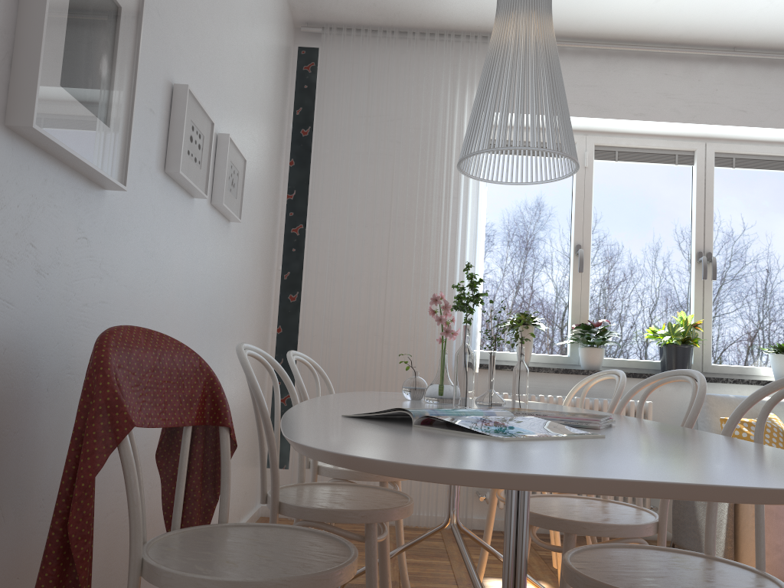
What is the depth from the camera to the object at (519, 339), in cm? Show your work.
Edge pixels: (516, 313), (525, 408)
True span parallel to the image plane: about 28.2 cm
Span in the image = sqrt((525 - 516)^2 + (408 - 313)^2) = 95 px
Focal length: about 680 px
Depth = focal length * true span / span in the image = 680 * 28.2 / 95 = 201.9 cm
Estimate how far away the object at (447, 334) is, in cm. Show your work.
Edge pixels: (443, 293), (439, 403)
True span parallel to the image plane: about 34.2 cm
Span in the image = sqrt((443 - 439)^2 + (403 - 293)^2) = 110 px
Depth = focal length * true span / span in the image = 680 * 34.2 / 110 = 211.4 cm
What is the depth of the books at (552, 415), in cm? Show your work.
Edge pixels: (484, 412), (614, 421)
True span parallel to the image plane: about 28.8 cm
Span in the image = sqrt((614 - 484)^2 + (421 - 412)^2) = 130 px
Depth = focal length * true span / span in the image = 680 * 28.8 / 130 = 150.6 cm
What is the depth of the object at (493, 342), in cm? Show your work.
Edge pixels: (493, 299), (489, 407)
True span parallel to the image plane: about 29.8 cm
Span in the image = sqrt((493 - 489)^2 + (407 - 299)^2) = 108 px
Depth = focal length * true span / span in the image = 680 * 29.8 / 108 = 187.6 cm
